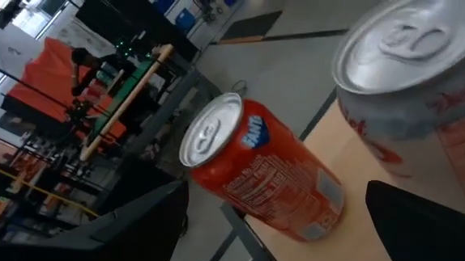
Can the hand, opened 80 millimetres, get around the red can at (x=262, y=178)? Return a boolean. True
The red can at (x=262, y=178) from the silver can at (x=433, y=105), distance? ~89 millimetres
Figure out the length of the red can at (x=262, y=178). ~125 millimetres
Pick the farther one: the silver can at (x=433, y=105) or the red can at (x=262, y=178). The red can
